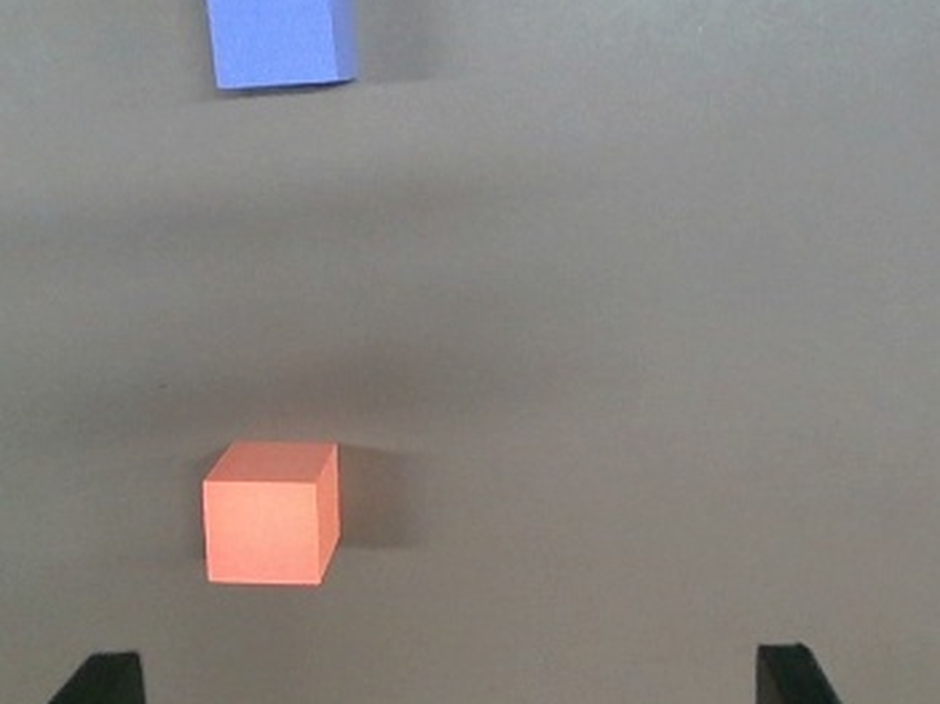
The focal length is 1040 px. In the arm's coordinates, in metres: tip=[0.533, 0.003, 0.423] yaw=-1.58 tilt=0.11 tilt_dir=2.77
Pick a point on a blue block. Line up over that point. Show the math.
Blue block: pixel (279, 9)
Going straight down, the gripper lands at: (523, 229)
Error right in the image ≈ -0.113 m
Error up in the image ≈ 0.118 m
Image right, in the arm's axes = (cos(yaw), sin(yaw)) = (cos(-1.58), sin(-1.58)) = (-0.009, -1.000)
Image up, in the arm's axes = (-sin(yaw), cos(yaw)) = (1.000, -0.009)
Move = error right · image right + error up · image up = -0.113 · (-0.009, -1.000) + 0.118 · (1.000, -0.009) = (0.119, 0.112) m
Goal = tip + move = (0.533, 0.003) + (0.119, 0.112) = (0.652, 0.115) m
Length of the move = √(0.119² + 0.112²) = 0.163 m
Lined up before moving (within 0.02 m)? 0.163 ≥ 0.02, so no
